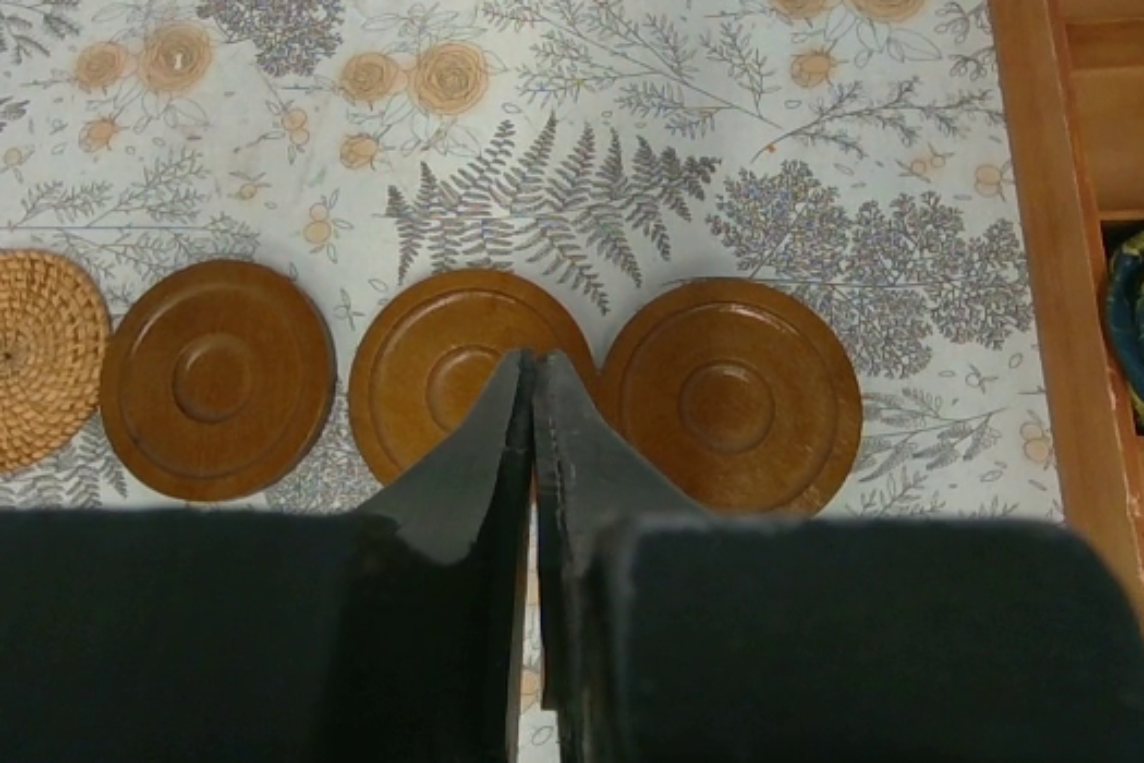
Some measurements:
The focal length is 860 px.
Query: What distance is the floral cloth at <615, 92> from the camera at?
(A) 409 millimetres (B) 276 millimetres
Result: A
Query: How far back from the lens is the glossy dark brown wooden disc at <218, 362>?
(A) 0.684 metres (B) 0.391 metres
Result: B
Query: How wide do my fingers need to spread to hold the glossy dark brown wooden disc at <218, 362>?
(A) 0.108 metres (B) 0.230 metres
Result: A
